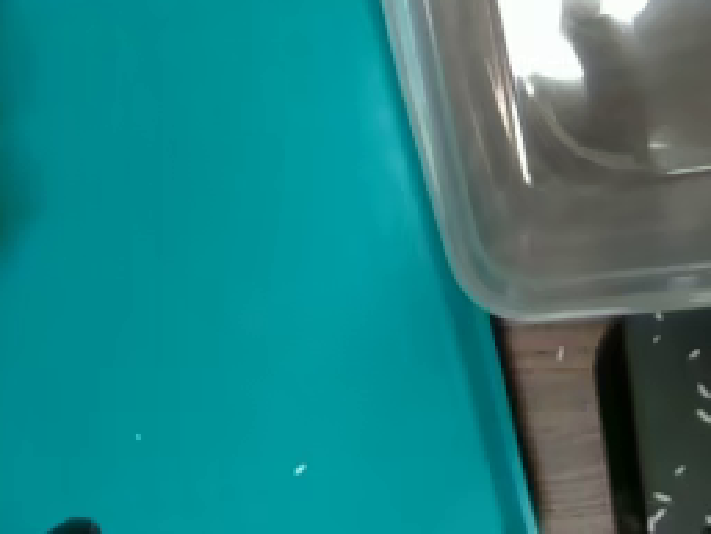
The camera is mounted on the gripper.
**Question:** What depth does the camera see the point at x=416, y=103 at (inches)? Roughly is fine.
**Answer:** 8

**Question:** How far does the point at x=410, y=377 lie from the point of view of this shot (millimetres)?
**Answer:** 339

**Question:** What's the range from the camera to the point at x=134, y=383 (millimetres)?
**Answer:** 371

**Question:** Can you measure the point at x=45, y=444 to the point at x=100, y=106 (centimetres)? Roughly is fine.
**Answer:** 15

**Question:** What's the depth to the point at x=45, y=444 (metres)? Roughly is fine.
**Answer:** 0.39

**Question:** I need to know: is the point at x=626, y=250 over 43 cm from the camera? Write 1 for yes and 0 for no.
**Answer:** 0

